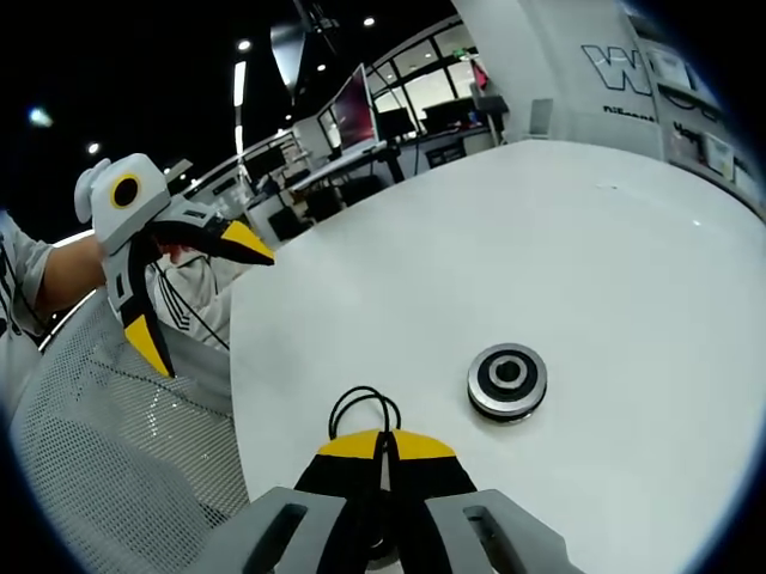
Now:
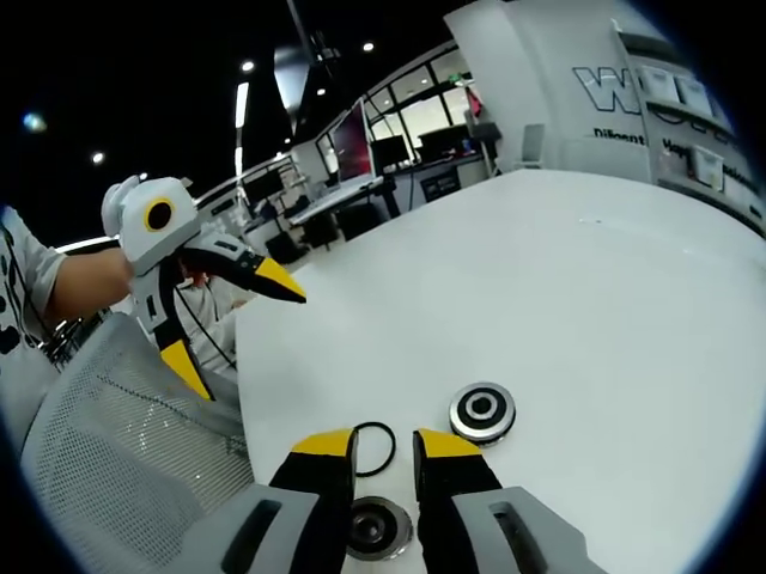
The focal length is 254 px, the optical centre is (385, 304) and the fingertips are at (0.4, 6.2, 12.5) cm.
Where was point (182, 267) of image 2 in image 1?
[156, 242]
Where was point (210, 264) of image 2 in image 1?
[180, 235]
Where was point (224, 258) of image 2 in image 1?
[192, 227]
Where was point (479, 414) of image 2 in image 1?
[505, 382]
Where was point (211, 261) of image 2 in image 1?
[180, 231]
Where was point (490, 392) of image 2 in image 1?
[517, 356]
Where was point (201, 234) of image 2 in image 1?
[171, 206]
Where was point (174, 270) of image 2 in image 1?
[149, 247]
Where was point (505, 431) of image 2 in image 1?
[535, 405]
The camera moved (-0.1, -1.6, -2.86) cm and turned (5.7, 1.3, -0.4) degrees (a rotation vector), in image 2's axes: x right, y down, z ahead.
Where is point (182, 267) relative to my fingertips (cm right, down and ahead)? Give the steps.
In image 1: (156, 242)
Lens distortion: too large to triangulate
Depth: about 18.3 cm
Right of the camera: about -19.4 cm
Down from the camera: about -3.6 cm
Offset = (right, down, depth) - fingertips = (-19.4, -3.6, 18.3) - (0.4, 6.2, 12.5) = (-19.8, -9.8, 5.8) cm
Would closing now pinch that exact spot? no
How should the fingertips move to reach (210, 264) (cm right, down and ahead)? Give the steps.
In image 1: (180, 235)
Lens distortion: too large to triangulate
Depth: about 17.9 cm
Right of the camera: about -15.2 cm
Down from the camera: about -3.4 cm
Offset = (right, down, depth) - fingertips = (-15.2, -3.4, 17.9) - (0.4, 6.2, 12.5) = (-15.6, -9.6, 5.4) cm
Would closing now pinch that exact spot? no
